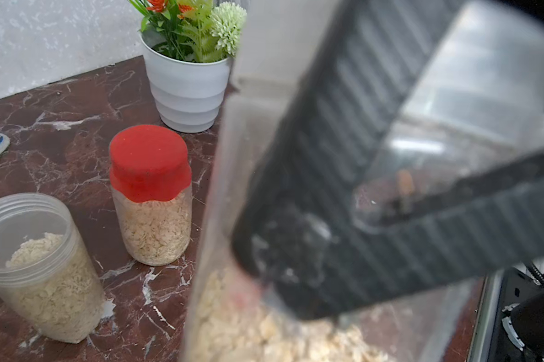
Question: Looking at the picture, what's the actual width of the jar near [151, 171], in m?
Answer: 0.068 m

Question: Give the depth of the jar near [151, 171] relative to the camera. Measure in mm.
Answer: 254 mm

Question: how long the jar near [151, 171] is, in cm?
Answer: 13.5 cm

